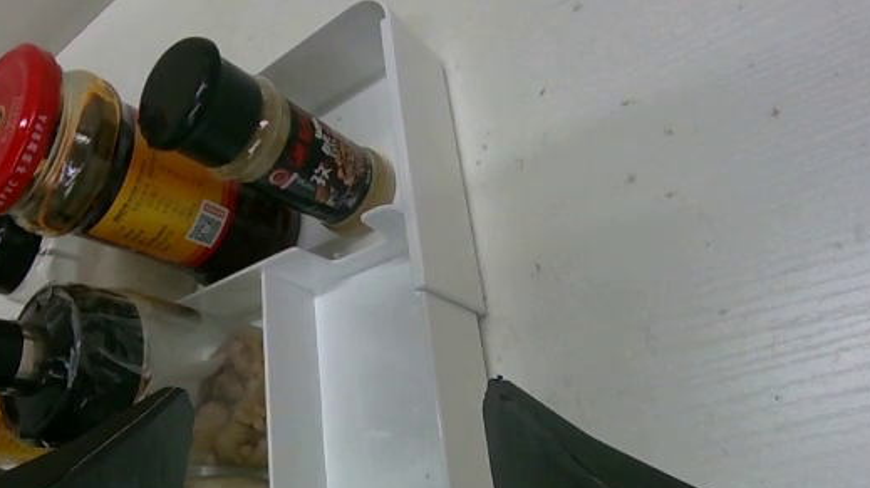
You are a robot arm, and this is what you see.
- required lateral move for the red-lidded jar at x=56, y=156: Left
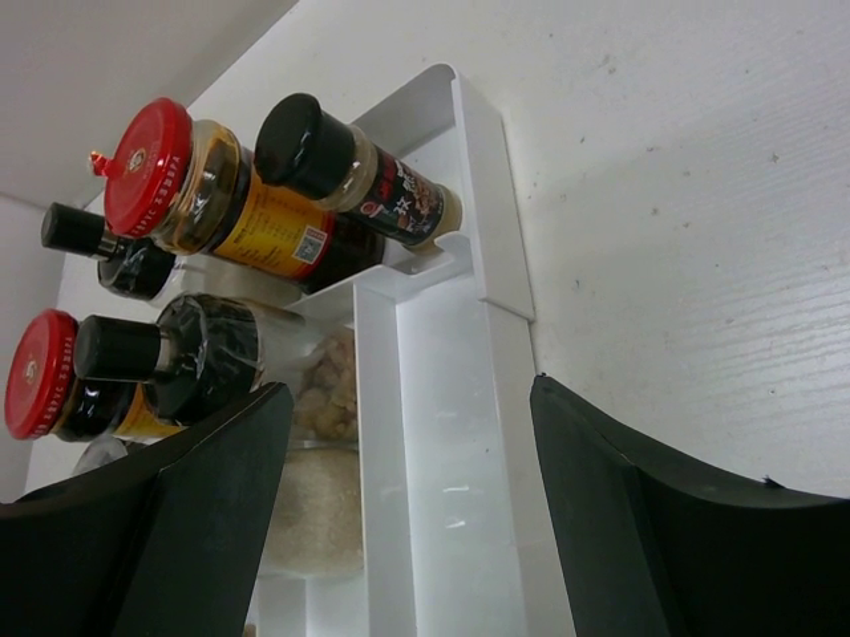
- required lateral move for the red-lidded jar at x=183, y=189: Left
